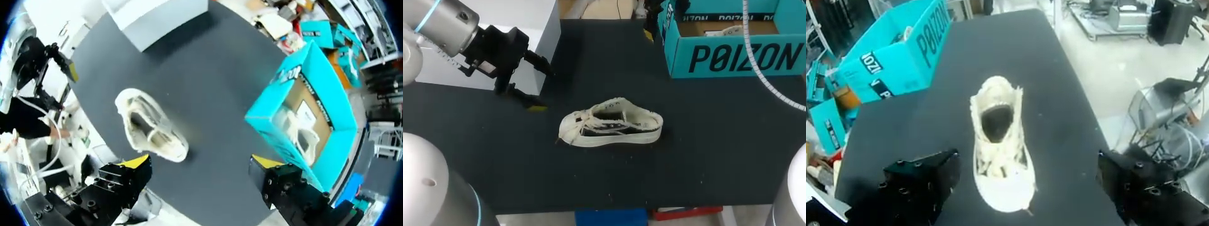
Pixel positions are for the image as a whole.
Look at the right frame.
The shoe seen at x=1001, y=151 is approximately 77 mm in width.
